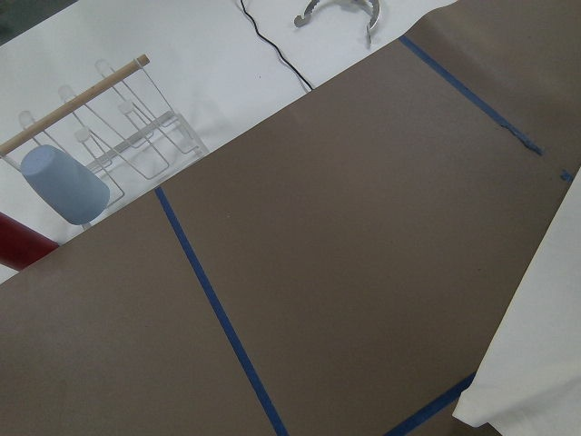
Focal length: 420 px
Operator: depth from camera for the point at (355, 402)
Robot: 40.8 cm
Operator: Is the point at (432, 368) or is the point at (505, 155) the farther one from the camera?
Robot: the point at (505, 155)
Operator: How far into the scene is the point at (484, 298), counting from the camera?
Robot: 42.5 cm
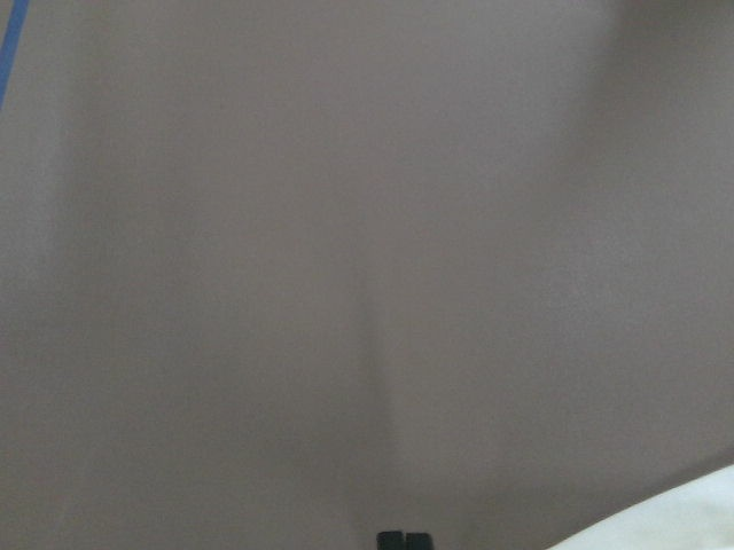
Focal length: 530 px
Operator: depth from camera for the point at (373, 189)
Robot: 25.5 cm
Operator: Is the point at (598, 33) or is the point at (680, 323) the farther one from the camera?
Robot: the point at (598, 33)
Operator: How far into the scene is the point at (37, 332), counting from the camera?
Robot: 23.3 cm
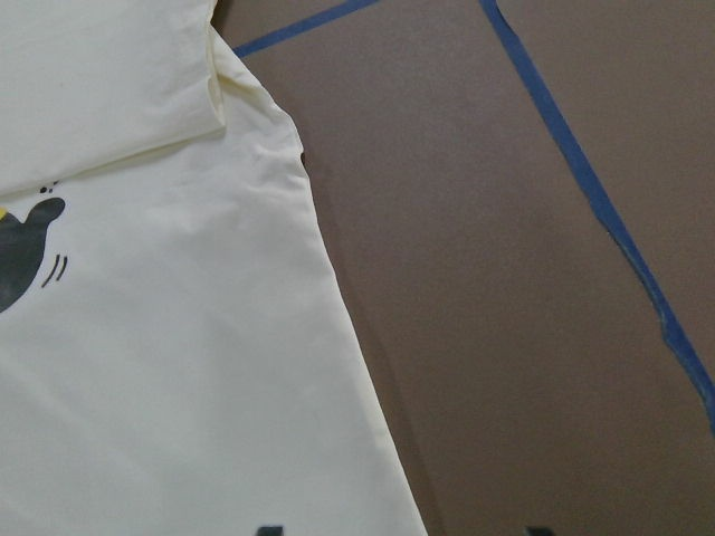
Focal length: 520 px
Operator: depth from camera for the point at (383, 231)
Robot: 27.0 cm
Operator: Is the point at (632, 256) or is the point at (30, 364) the farther one from the camera?
Robot: the point at (30, 364)
Operator: How far into the scene is the point at (434, 98), counting from the camera?
Robot: 29.2 cm
